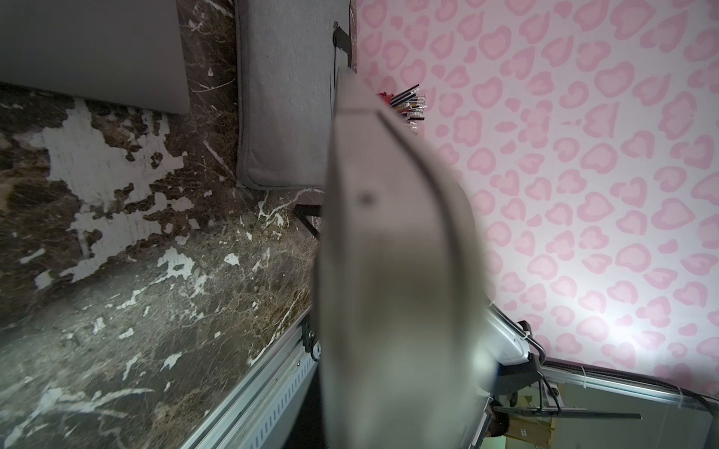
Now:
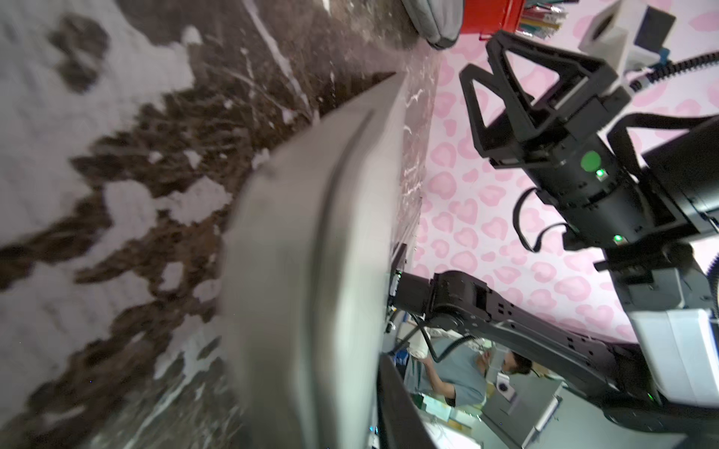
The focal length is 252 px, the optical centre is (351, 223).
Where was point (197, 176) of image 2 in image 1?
[180, 194]
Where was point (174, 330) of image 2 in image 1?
[165, 249]
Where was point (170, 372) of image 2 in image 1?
[161, 266]
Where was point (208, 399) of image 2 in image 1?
[174, 293]
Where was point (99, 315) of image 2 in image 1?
[145, 230]
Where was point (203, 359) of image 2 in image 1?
[174, 269]
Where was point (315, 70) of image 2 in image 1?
[235, 161]
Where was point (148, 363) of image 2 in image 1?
[155, 257]
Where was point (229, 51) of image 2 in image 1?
[196, 156]
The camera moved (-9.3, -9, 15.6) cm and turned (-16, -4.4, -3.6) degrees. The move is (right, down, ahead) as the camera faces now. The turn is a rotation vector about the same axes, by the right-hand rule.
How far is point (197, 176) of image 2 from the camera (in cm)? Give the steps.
Same point in image 1: (180, 194)
Lens distortion: small
Corrected for the turn = (180, 194) rotated by (16, 4.4, 3.6) degrees = (199, 111)
Shift in y = 111 - 176 = -65 px
Pixels from centre = 111 - 223 = -112 px
Depth = (focal length · move down - pixels from centre · move ahead) / shift = (252 · (-9) - (-112) · 15.6) / (-65) = (-2268 - (-1747.2)) / (-65) = -520.8 / (-65) = 8.0 cm
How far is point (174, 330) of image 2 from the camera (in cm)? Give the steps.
Same point in image 1: (165, 249)
Lens distortion: small
Corrected for the turn = (165, 249) rotated by (16, 4.4, 3.6) degrees = (192, 168)
Shift in y = 168 - 330 = -162 px
Pixels from centre = 168 - 223 = -55 px
Depth = (focal length · move down - pixels from centre · move ahead) / shift = (252 · (-9) - (-55) · 15.6) / (-162) = (-2268 - (-858)) / (-162) = -1410 / (-162) = 8.7 cm
